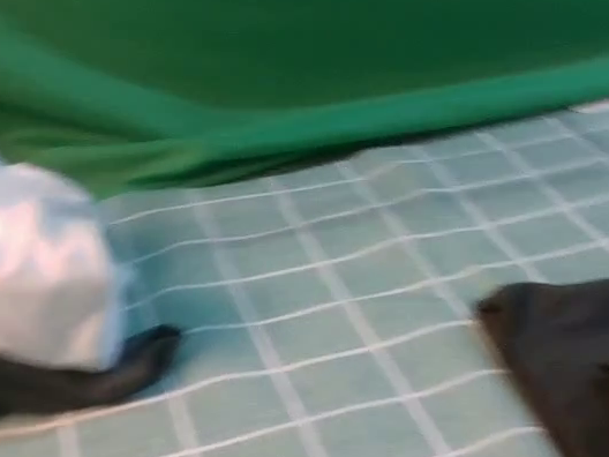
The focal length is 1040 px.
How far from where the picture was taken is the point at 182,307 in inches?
20.03

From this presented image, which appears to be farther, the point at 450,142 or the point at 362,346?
the point at 450,142

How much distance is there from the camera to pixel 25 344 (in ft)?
1.359

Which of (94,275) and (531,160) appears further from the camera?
(531,160)

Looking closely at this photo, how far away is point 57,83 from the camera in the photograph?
57.3 centimetres

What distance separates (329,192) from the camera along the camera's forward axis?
1.968 feet

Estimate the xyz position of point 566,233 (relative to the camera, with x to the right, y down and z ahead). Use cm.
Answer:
(13.6, 0.3, 53.9)

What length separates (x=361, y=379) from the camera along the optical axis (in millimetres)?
451

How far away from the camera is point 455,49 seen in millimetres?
636

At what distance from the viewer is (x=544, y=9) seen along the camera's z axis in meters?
0.637

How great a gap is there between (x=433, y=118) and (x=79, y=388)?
0.299 metres

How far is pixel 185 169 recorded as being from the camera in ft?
1.981

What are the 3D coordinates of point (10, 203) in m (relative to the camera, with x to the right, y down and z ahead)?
(-0.120, -0.010, 0.427)

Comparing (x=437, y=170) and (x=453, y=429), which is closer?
(x=453, y=429)

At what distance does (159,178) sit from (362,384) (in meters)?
0.216

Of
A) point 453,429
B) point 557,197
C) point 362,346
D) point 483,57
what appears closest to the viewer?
point 453,429

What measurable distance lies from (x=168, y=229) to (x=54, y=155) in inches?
3.18

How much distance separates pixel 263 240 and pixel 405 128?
135 millimetres

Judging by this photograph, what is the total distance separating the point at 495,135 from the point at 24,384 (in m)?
0.341

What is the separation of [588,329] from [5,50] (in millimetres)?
333

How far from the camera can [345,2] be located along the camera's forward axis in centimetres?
60.0

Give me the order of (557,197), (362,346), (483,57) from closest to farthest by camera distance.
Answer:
1. (362,346)
2. (557,197)
3. (483,57)

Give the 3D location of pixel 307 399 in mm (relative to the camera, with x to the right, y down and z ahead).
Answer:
(1, 73, 442)
